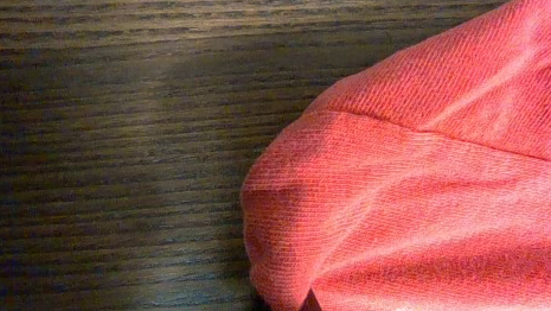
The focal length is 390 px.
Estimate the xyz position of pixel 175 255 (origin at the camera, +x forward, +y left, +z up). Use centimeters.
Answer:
(9.9, 2.6, -2.6)

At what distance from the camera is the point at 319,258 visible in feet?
0.295

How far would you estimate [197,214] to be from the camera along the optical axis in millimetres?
99

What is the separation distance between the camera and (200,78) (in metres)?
0.096

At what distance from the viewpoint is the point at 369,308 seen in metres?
0.095

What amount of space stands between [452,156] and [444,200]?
1.1 cm

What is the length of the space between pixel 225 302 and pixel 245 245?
0.069 ft

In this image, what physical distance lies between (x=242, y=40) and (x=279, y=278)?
0.187 feet

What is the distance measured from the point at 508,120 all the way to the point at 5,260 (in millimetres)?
131

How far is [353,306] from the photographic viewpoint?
0.311ft

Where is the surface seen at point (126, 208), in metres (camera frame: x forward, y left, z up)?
(0.098, 0.038, -0.013)

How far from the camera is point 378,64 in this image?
0.299 feet

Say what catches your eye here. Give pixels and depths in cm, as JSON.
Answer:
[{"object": "red fabric", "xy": [385, 226], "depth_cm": 9.4}]

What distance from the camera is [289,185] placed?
8.7cm

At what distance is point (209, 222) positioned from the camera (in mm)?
99
